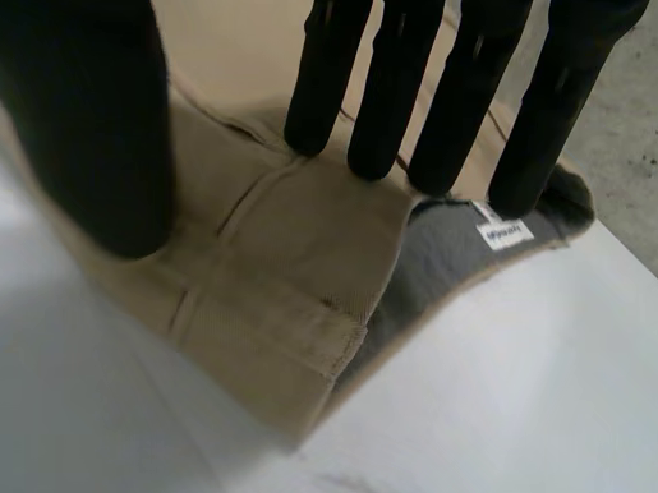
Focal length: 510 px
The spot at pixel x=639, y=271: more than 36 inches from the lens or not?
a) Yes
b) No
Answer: b) No
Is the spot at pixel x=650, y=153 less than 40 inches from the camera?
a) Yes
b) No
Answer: a) Yes
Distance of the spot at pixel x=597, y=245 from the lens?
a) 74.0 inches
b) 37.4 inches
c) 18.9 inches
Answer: c) 18.9 inches
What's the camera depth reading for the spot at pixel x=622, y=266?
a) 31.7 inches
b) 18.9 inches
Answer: b) 18.9 inches
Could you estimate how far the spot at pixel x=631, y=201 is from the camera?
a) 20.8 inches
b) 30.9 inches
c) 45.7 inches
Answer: a) 20.8 inches
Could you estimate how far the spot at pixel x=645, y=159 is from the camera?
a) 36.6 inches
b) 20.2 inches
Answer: b) 20.2 inches
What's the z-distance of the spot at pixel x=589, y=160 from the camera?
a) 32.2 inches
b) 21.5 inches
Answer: b) 21.5 inches
